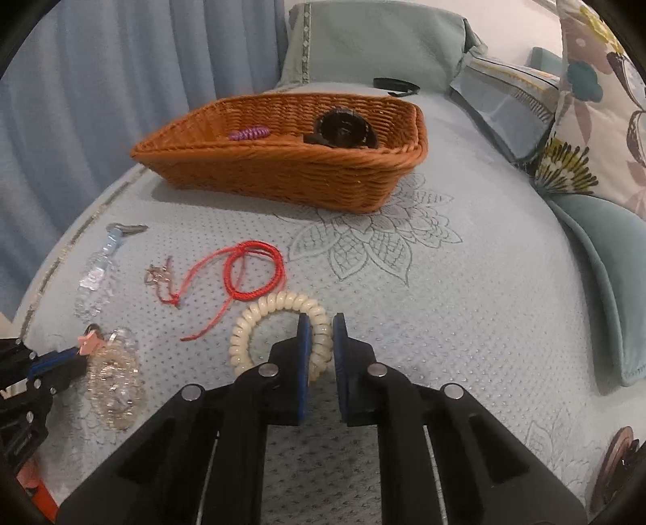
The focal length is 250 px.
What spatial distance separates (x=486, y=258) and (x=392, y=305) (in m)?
0.093

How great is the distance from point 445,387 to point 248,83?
1.043 metres

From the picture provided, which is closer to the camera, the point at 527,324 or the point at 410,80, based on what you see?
the point at 527,324

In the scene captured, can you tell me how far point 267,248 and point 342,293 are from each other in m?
0.061

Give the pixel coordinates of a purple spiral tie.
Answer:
(249, 133)

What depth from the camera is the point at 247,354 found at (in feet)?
0.391

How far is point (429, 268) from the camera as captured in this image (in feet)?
0.511

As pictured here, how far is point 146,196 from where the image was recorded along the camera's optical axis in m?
0.246

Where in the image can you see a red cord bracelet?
(252, 271)

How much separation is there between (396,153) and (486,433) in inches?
5.68

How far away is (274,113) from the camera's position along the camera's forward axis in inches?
11.33

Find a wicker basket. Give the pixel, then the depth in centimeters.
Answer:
[258,169], 16.9 centimeters

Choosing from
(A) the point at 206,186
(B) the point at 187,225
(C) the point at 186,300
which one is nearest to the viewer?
(C) the point at 186,300

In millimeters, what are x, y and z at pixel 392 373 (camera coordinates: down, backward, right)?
(38, -77, 24)

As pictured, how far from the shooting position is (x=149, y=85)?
41.0 cm

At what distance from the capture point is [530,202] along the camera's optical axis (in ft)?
0.758

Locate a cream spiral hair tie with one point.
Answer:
(262, 319)

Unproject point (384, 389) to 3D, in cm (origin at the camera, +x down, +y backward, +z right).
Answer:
(4.1, -7.1, 2.0)

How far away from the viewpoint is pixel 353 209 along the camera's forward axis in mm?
187

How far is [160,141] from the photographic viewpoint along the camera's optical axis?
221mm

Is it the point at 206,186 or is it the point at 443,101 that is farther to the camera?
the point at 443,101
